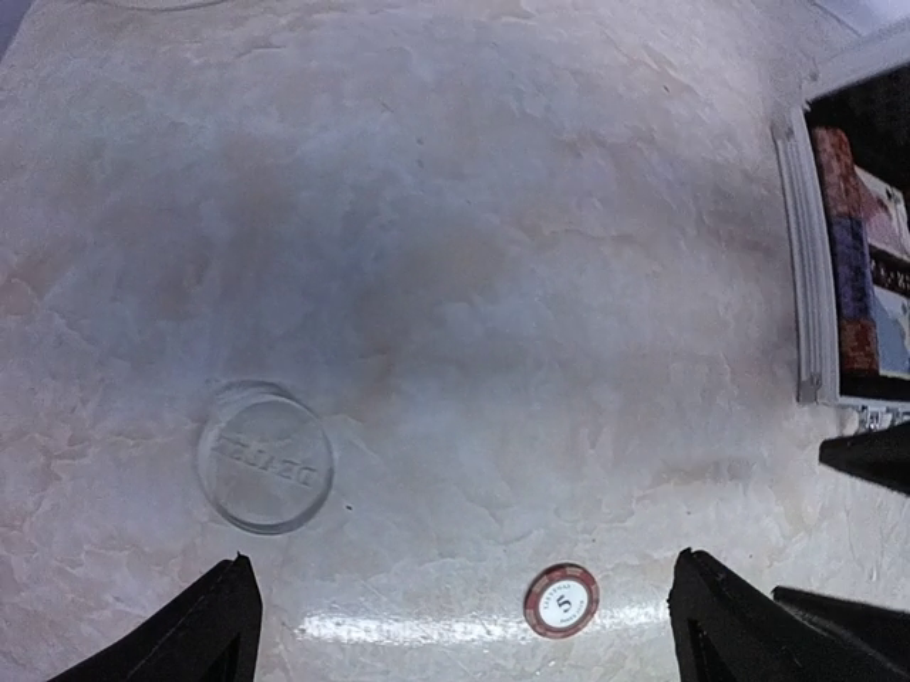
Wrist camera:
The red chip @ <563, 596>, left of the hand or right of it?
right
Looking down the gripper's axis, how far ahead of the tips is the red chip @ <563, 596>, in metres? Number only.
0.083
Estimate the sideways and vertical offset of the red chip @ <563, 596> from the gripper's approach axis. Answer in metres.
0.052 to the right and 0.125 down
